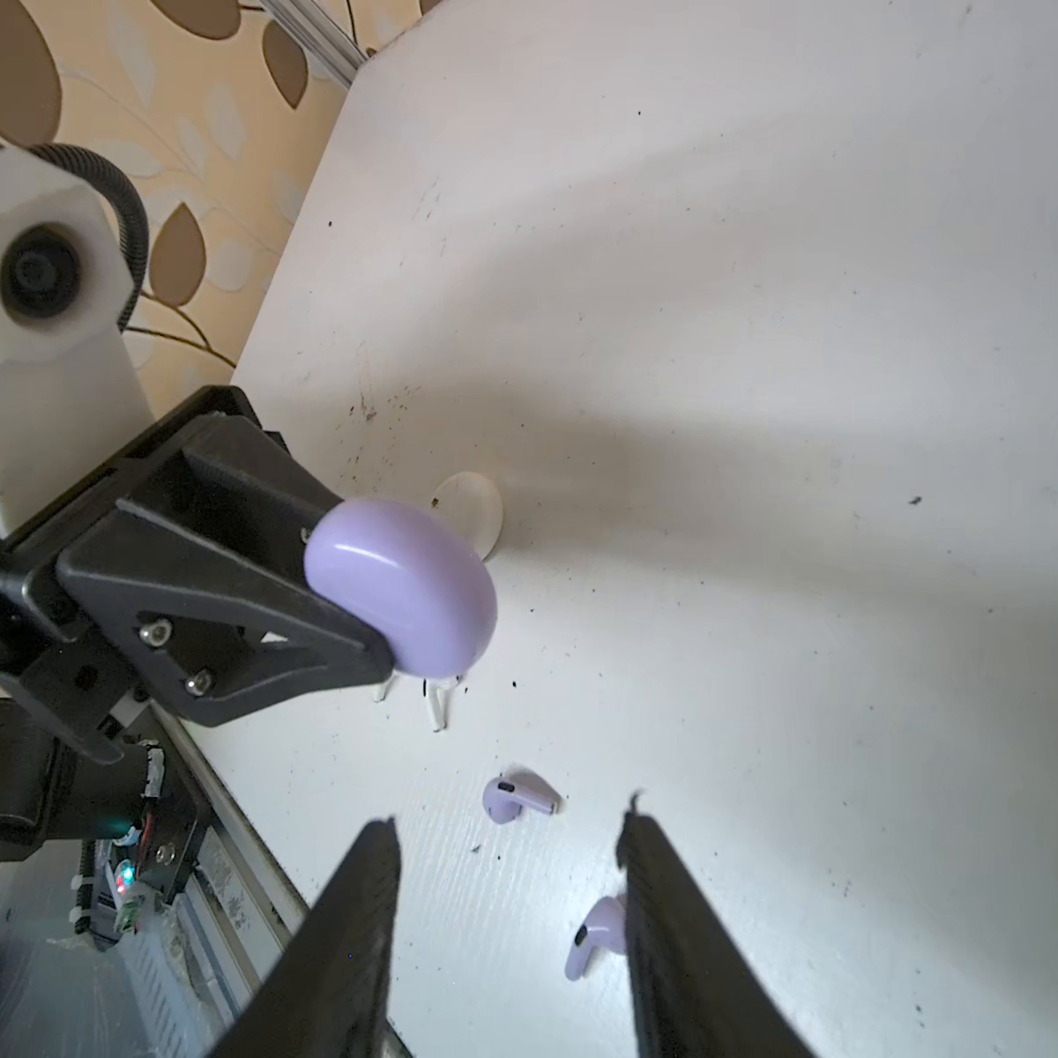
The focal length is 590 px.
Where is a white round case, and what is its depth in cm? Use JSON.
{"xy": [473, 512], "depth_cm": 29.7}
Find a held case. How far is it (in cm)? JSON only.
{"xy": [409, 587], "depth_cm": 12.9}
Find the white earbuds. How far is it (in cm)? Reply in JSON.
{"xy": [435, 702], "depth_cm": 28.8}
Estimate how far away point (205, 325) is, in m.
0.731
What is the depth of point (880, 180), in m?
0.228
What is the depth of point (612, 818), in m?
0.218
